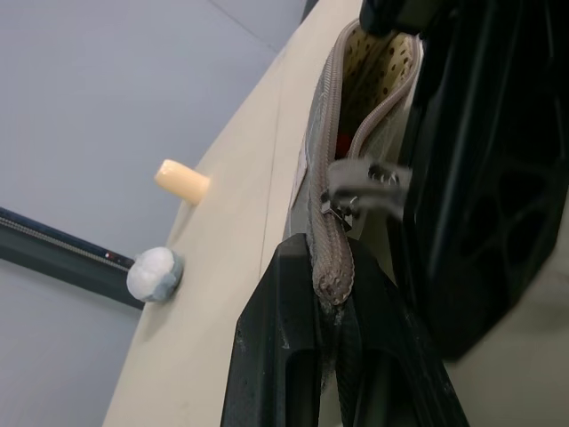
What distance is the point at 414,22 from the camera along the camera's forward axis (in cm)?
7.7

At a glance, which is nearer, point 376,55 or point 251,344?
point 251,344

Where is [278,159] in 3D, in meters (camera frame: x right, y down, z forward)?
(-0.006, -0.060, 0.393)

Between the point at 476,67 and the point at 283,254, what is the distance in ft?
0.173

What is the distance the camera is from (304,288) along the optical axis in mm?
66

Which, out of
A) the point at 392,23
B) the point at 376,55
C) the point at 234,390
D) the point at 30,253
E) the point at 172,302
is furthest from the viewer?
the point at 30,253

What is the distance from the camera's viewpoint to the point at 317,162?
0.091 metres

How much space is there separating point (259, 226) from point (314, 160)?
25.8 cm

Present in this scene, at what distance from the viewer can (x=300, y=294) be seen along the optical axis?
0.212 ft

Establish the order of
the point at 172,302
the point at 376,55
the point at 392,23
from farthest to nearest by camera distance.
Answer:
the point at 172,302, the point at 376,55, the point at 392,23

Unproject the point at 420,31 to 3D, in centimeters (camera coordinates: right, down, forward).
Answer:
(3.1, -4.2, 7.9)

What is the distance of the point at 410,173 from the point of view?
0.254 ft

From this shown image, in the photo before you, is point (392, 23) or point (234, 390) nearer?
point (234, 390)

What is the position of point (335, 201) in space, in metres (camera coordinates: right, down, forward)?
(0.011, -0.003, 0.077)

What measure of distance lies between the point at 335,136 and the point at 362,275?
4.4 cm

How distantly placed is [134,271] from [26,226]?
450 mm

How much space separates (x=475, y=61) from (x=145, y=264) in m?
0.486

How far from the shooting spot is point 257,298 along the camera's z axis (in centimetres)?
6.8

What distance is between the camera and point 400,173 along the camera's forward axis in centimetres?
7.9

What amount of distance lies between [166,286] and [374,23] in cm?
45.1

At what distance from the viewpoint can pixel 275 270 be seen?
7.1 centimetres

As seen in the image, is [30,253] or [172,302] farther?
[30,253]

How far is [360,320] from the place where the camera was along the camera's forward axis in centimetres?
6.0
